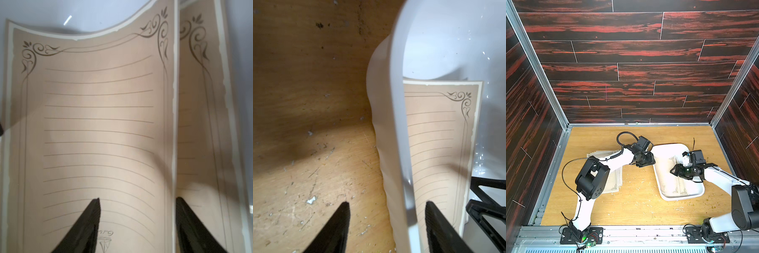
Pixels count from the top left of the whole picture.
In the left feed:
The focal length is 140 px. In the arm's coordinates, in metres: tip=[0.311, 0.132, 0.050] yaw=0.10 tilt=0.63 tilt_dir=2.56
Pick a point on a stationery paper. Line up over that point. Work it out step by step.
Stationery paper: pixel (99, 122)
Spot straight below the gripper: (154, 183)
Error right in the image ≈ -0.058 m
Error up in the image ≈ 0.049 m
Image right, in the arm's axes = (cos(yaw), sin(yaw)) = (cos(0.10), sin(0.10)) = (0.995, 0.100)
Image up, in the arm's axes = (-sin(yaw), cos(yaw)) = (-0.100, 0.995)
Move = error right × image right + error up × image up = -0.058 × (0.995, 0.100) + 0.049 × (-0.100, 0.995) = (-0.063, 0.043) m
New position = tip + move = (0.311, 0.132) + (-0.063, 0.043) = (0.248, 0.175) m
Distance to move = √((-0.063)² + 0.043²) = 0.076 m
Lined up before the move (within 0.02 m)? 0.076 ≥ 0.02, so no
